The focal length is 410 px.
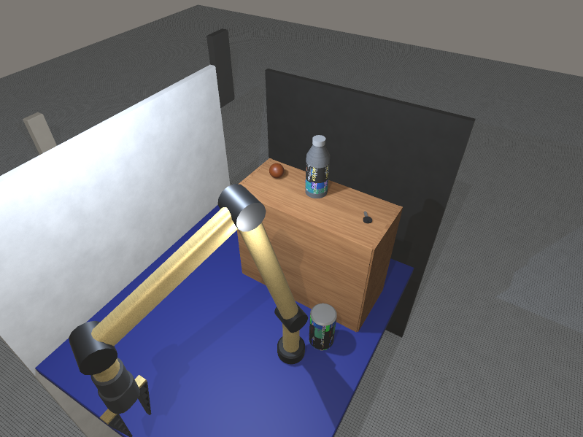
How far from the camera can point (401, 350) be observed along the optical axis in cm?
197.4

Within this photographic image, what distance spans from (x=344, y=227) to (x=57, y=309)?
29.49 inches

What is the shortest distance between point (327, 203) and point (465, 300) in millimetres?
1526

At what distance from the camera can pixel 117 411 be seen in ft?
2.360

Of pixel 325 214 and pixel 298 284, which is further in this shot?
pixel 298 284

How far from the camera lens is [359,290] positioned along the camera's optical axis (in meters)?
1.002

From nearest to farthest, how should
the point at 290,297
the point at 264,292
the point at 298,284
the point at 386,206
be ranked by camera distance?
the point at 290,297 < the point at 386,206 < the point at 298,284 < the point at 264,292

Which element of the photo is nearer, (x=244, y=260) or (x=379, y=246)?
(x=379, y=246)

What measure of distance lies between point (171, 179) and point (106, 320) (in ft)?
2.237

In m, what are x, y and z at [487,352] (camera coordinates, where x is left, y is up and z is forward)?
(-0.944, -0.642, 1.968)

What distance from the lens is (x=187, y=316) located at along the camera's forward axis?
1150 millimetres

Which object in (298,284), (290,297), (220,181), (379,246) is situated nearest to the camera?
(290,297)

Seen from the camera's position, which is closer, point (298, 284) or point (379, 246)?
point (379, 246)

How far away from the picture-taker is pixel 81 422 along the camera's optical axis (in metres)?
1.263

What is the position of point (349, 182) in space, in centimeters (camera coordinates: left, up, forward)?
(-22.8, 14.4, 161.8)

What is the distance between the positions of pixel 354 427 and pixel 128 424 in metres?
1.081

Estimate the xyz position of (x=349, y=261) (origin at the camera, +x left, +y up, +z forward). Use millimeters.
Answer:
(-135, -101, 960)

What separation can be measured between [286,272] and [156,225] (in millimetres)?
436

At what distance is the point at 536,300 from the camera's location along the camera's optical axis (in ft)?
7.190

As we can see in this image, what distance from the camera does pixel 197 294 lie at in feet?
3.959

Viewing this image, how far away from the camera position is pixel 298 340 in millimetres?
1008

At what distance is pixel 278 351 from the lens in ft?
3.400

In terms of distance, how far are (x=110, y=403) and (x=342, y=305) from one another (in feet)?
1.929
